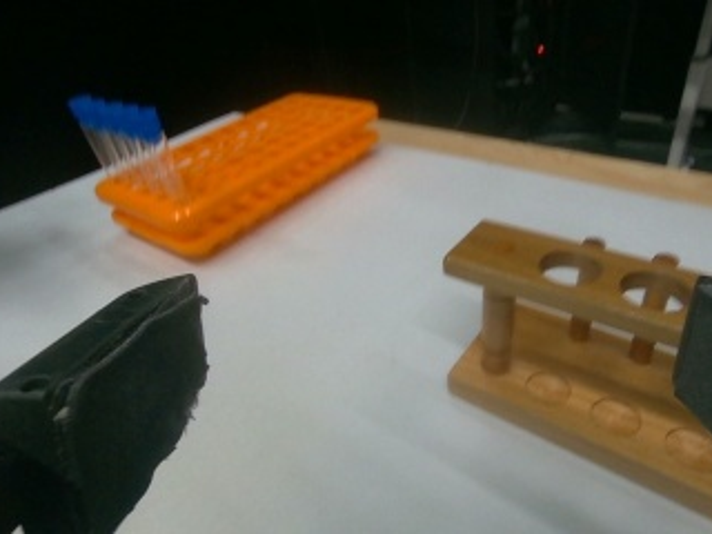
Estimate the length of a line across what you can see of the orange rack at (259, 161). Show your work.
True size ≈ 24.5 cm
Opposite edges: (130, 229), (377, 115)
Apparent size = sqrt((377 - 130)^2 + (229 - 115)^2) = 272 px
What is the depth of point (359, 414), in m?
0.240
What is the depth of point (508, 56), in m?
1.877
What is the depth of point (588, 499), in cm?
19.4
